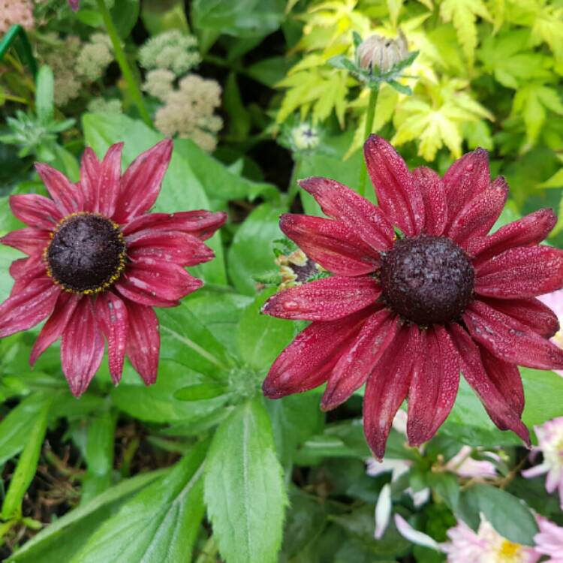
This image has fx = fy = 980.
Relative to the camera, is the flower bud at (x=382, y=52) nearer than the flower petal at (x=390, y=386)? no
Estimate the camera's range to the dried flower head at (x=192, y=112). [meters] around 0.360 meters
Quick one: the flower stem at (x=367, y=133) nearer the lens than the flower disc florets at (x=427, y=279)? no
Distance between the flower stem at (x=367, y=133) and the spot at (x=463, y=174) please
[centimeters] around 5.3 centimeters
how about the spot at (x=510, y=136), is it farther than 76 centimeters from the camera no
